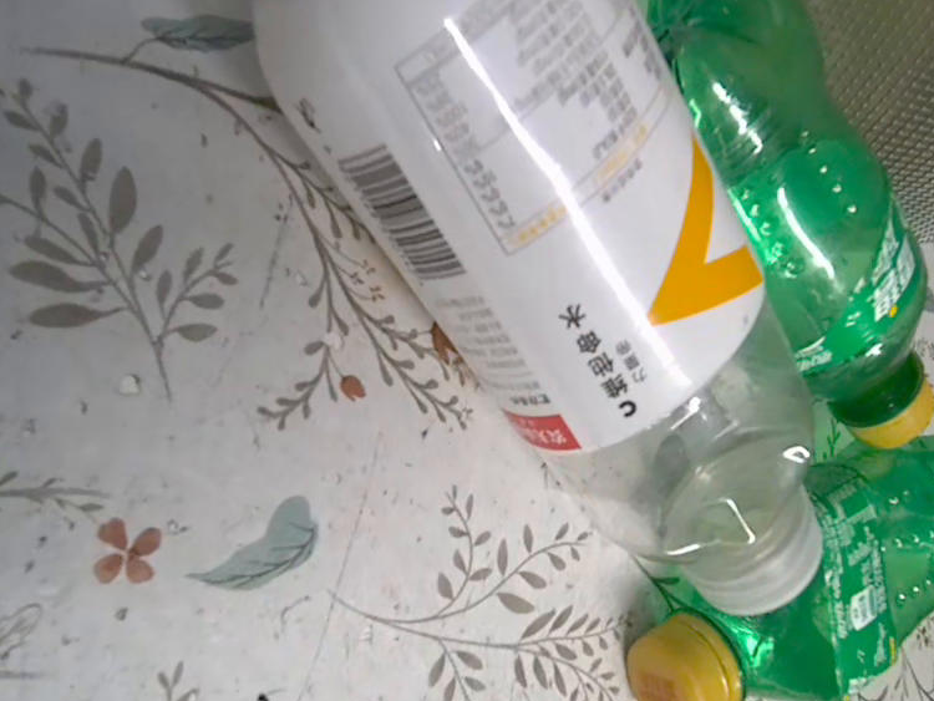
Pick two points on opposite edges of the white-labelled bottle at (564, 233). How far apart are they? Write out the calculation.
Physical size ≈ 6.0 cm
Edges: (424, 304), (707, 163)
Apparent size = √((707 - 424)² + (304 - 163)²) = 316 px
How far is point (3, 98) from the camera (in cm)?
14.6
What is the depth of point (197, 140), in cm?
16.8
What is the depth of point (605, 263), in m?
0.15
